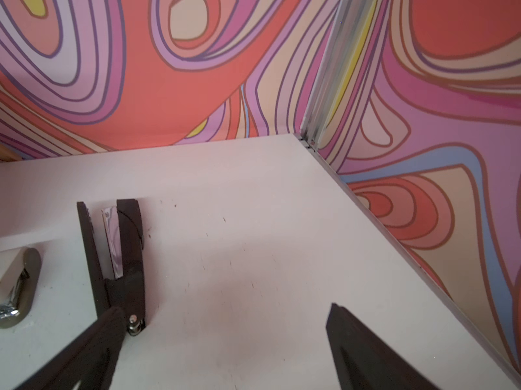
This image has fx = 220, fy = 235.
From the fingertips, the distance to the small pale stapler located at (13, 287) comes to 9.0 inches.
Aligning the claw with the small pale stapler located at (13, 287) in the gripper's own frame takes 7.9 inches left and 2.9 inches down.
